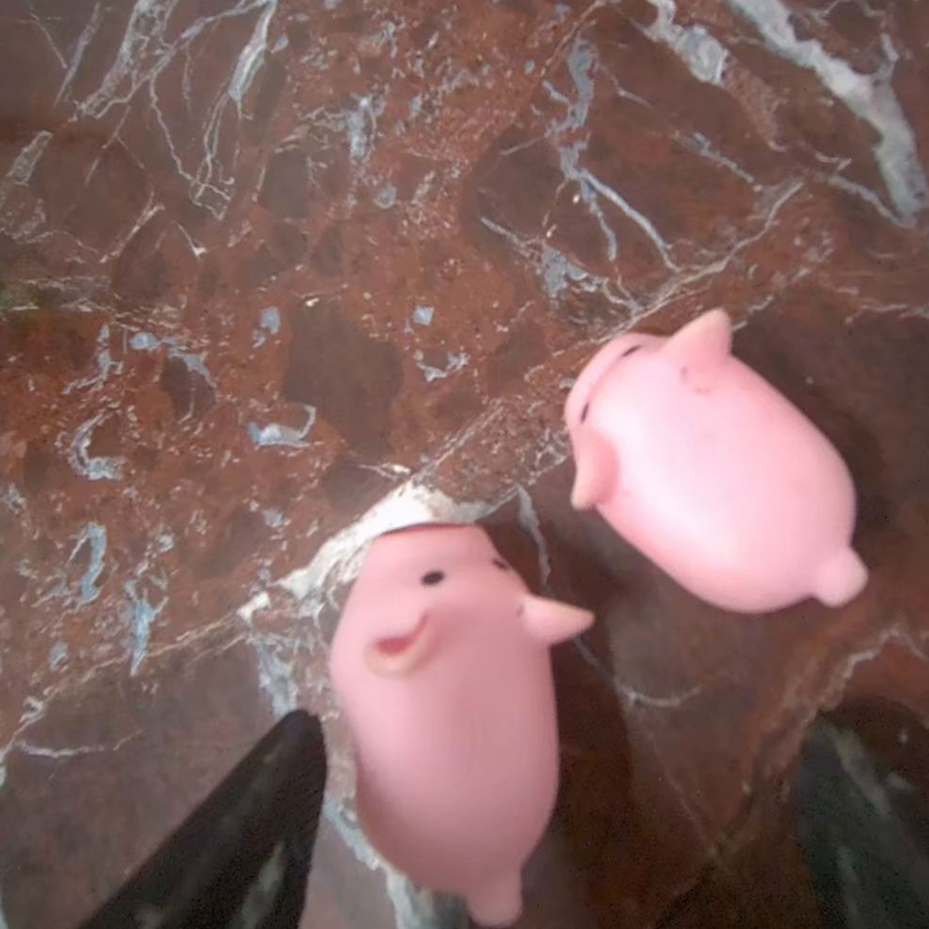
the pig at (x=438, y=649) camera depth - 8.4cm.
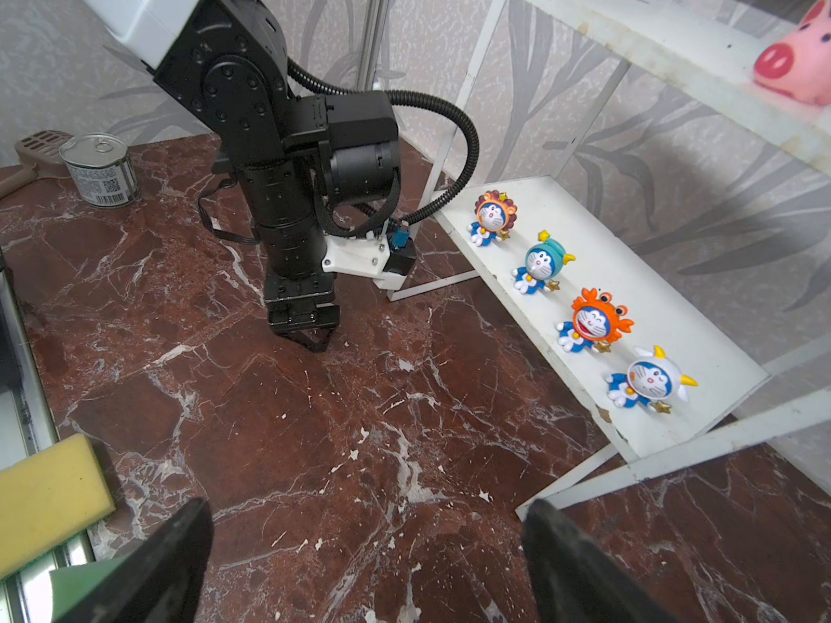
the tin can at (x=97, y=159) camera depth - 46.1cm.
